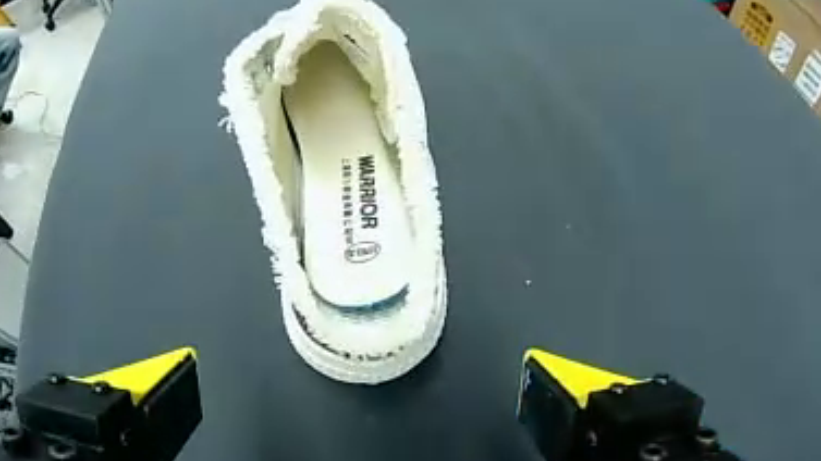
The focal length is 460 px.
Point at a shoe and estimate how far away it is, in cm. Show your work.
Position in the image: (349, 303)
Opposite edges: (257, 205), (430, 155)
Apparent size = √((430 - 257)² + (205 - 155)²) = 180 px
Actual size ≈ 7.7 cm
Distance from the camera = focal length · actual size / apparent size = 460 · 7.7 / 180 = 19.7 cm
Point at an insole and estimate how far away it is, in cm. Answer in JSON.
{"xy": [358, 242], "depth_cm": 20.9}
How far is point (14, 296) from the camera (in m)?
0.84
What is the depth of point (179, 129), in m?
0.32
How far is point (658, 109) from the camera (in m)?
0.29
